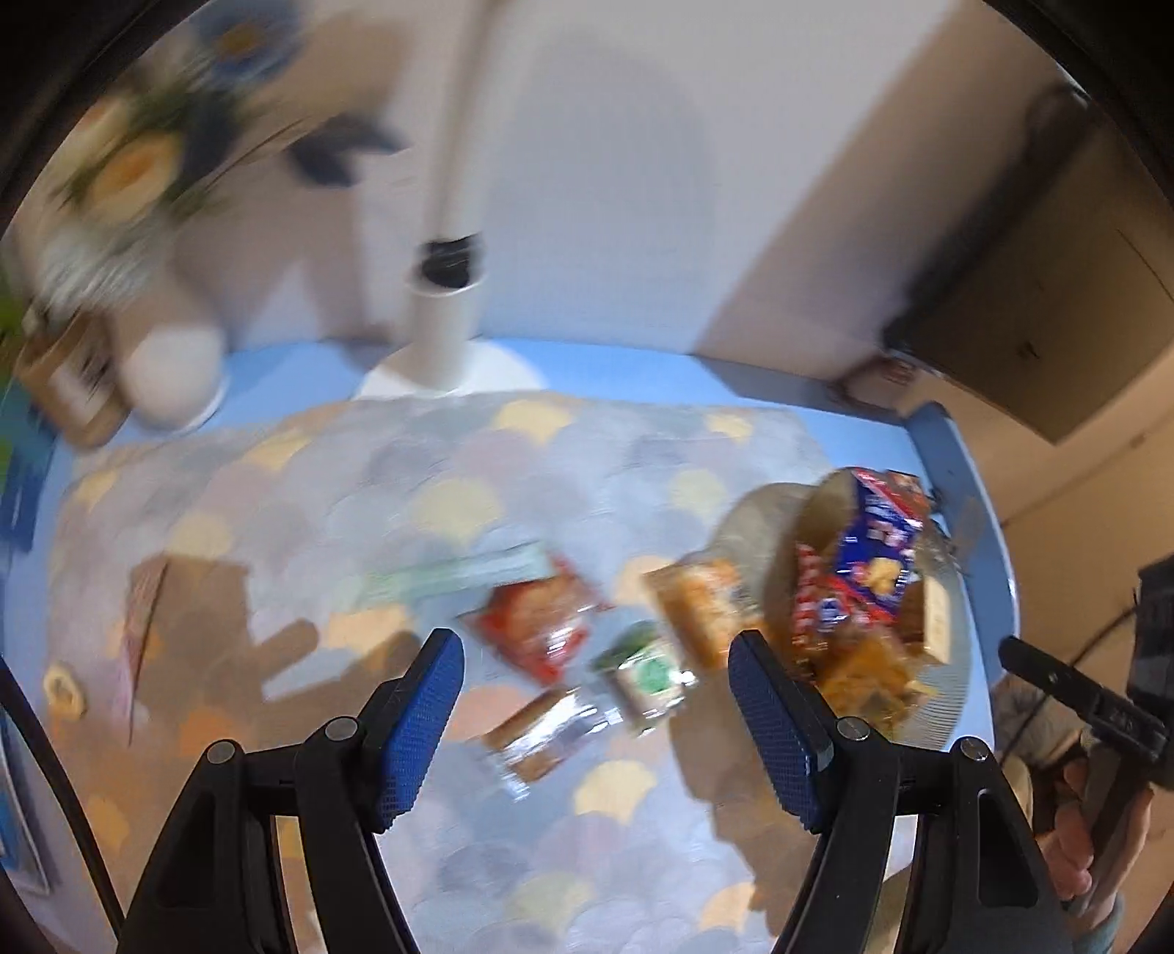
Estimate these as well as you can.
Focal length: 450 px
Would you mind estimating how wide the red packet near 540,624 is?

69 mm.

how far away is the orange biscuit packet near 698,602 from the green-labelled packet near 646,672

58 mm.

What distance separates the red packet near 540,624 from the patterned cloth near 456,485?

107 mm.

